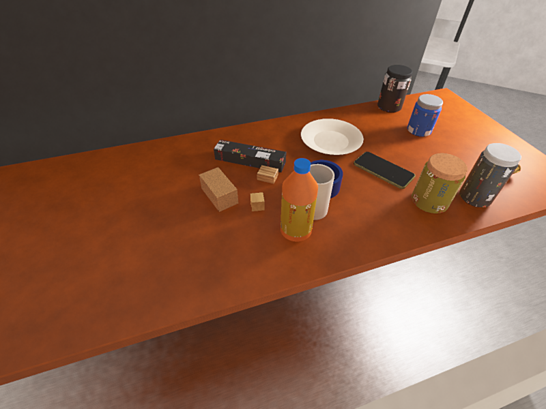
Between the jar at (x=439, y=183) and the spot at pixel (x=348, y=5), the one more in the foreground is the jar at (x=439, y=183).
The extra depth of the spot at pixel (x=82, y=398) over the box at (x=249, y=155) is 0.30m.
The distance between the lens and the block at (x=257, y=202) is 0.75m.
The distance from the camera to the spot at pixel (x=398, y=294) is 1.45m.
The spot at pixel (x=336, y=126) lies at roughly 1.00m from the camera.
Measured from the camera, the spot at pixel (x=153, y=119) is 1.11m away.
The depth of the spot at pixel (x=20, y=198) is 0.79m.
